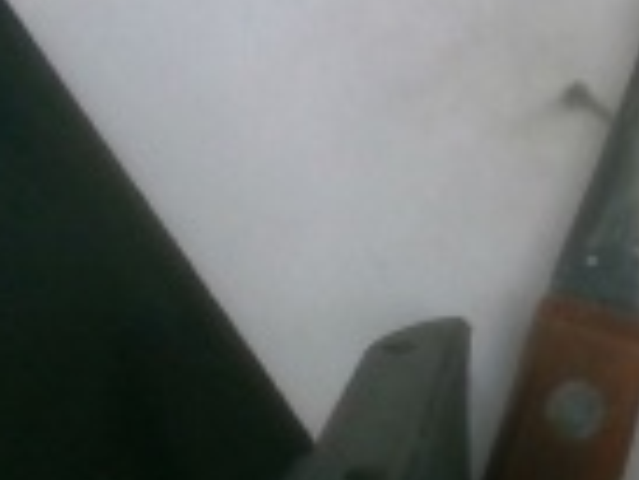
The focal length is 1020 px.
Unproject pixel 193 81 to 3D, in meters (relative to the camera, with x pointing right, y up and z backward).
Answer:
(-0.013, 0.018, -0.122)

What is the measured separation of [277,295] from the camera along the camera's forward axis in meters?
0.118

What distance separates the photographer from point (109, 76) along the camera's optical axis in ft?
0.409

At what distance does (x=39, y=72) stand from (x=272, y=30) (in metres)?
0.028

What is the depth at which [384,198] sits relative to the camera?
116mm

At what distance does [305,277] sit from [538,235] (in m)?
0.027

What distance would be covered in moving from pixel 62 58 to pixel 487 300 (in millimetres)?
55

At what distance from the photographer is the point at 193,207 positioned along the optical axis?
0.398 ft

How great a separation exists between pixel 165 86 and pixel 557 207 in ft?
0.152

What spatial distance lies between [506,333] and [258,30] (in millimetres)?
44

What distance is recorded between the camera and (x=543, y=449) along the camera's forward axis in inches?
3.95

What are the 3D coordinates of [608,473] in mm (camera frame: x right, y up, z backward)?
(30, -25, -103)

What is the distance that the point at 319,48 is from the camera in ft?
0.390

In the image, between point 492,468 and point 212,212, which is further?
point 212,212

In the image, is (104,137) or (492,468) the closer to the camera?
(492,468)

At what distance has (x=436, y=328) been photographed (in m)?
0.110

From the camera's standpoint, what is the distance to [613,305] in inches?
4.11

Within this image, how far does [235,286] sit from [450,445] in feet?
0.142

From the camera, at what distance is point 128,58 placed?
0.124 meters

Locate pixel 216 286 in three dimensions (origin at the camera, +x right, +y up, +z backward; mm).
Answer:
(-11, -5, -120)
